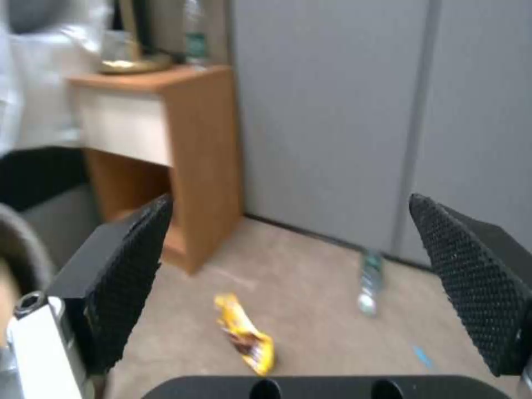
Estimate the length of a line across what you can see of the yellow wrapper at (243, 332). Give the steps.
Real span: about 23.3 cm
Edge pixels: (214, 299), (273, 367)
Apparent span = sqrt((273 - 214)^2 + (367 - 299)^2) = 90 px
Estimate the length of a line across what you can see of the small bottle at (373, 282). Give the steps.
Real span: about 6.0 cm
Edge pixels: (360, 281), (382, 283)
Apparent span = sqrt((382 - 360)^2 + (283 - 281)^2) = 22 px
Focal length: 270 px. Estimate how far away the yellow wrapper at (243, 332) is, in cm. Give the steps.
Depth = focal length * real span / apparent span = 270 * 23.3 / 90 = 69.9 cm
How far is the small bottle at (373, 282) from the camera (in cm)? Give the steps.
Depth = focal length * real span / apparent span = 270 * 6.0 / 22 = 73.6 cm
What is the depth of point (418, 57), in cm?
65.1
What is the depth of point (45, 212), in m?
0.798
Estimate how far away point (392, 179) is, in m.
0.781
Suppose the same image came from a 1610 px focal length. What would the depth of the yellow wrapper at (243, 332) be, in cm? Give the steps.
Depth = focal length * real span / apparent span = 1610 * 23.3 / 90 = 416.8 cm
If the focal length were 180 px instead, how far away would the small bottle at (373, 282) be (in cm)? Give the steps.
Depth = focal length * real span / apparent span = 180 * 6.0 / 22 = 49.1 cm
